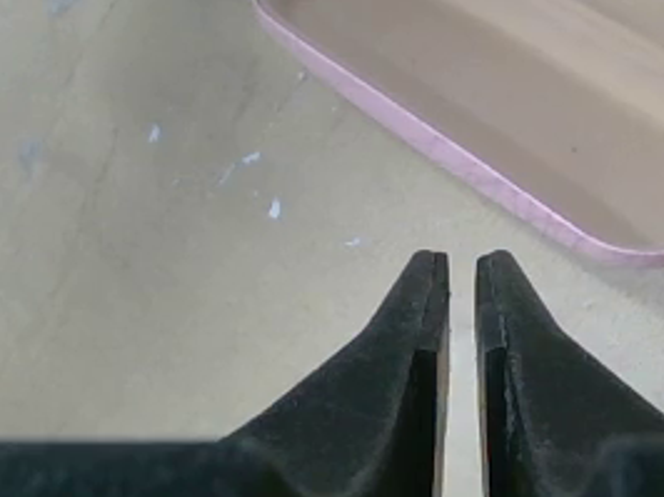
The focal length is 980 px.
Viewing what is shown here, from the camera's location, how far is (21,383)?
45.7 centimetres

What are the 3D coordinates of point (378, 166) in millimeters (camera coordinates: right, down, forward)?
(16, -27, 324)

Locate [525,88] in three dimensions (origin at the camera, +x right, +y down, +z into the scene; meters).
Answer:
(0.055, -0.045, 0.273)

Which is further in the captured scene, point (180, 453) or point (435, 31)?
point (435, 31)

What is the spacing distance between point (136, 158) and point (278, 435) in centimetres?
33.4

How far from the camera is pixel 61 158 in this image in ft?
1.43

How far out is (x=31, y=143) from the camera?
0.45 m

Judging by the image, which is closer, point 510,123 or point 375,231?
point 510,123

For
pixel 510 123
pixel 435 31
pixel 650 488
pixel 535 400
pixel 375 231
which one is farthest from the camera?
pixel 375 231

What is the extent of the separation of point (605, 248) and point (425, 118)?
0.06m

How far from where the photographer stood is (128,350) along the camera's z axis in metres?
0.41

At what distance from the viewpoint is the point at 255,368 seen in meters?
0.36

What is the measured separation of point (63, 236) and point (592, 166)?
0.26 meters

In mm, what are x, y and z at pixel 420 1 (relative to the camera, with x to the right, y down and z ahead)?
(28, -77, 300)

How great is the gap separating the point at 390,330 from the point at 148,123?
0.30 meters

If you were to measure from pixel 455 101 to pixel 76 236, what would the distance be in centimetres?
21.4

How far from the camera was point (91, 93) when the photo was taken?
1.385 ft

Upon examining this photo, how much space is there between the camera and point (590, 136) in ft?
0.86

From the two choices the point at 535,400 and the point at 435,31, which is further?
the point at 435,31

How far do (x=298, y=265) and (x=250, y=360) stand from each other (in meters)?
0.04

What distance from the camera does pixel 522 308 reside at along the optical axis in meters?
0.12

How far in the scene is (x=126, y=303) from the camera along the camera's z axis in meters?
0.41

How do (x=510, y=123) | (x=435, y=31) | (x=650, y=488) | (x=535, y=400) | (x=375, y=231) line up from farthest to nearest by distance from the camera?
(x=375, y=231) → (x=435, y=31) → (x=510, y=123) → (x=535, y=400) → (x=650, y=488)
